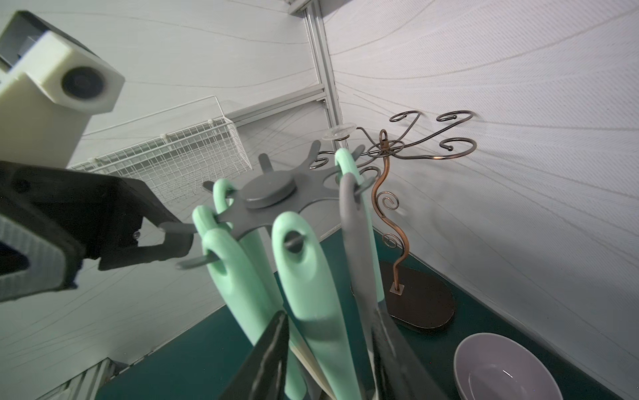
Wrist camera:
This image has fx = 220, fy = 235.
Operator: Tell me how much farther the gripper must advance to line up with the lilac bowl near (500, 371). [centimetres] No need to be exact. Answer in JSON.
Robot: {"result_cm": 13}
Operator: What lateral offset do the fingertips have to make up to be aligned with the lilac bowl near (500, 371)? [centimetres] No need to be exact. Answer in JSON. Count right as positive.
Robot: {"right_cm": 26}
